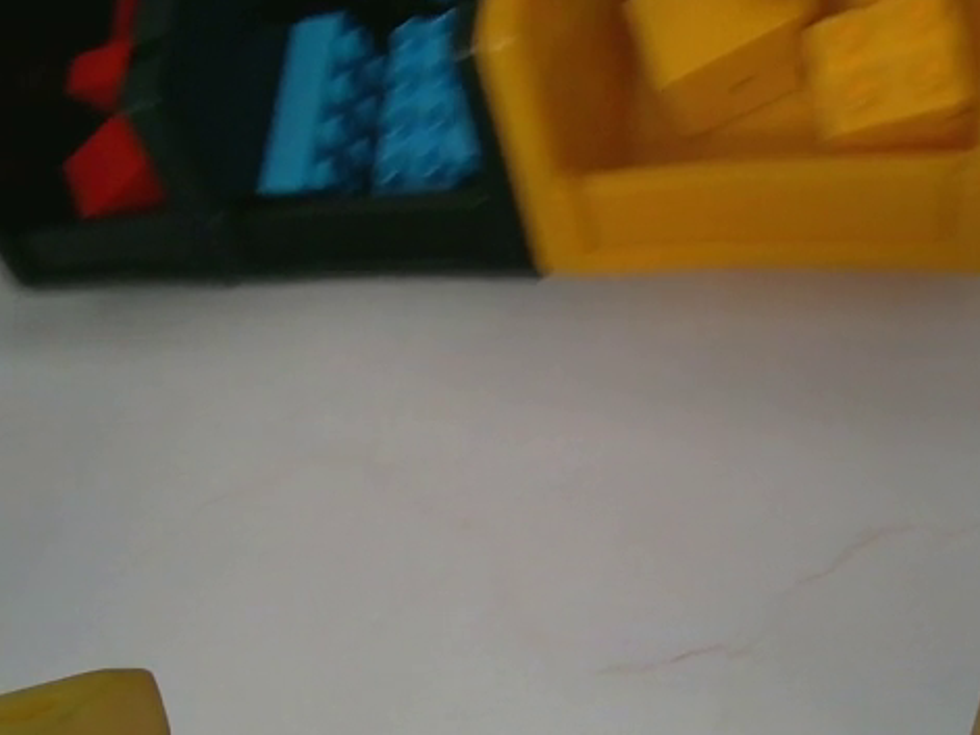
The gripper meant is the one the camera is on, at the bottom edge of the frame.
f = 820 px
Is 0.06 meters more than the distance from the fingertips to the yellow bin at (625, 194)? no
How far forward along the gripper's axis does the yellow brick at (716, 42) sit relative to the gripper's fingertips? 6.9 inches
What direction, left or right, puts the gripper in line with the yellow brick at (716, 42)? right
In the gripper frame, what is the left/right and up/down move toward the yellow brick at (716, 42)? 1.6 inches right, 2.6 inches up
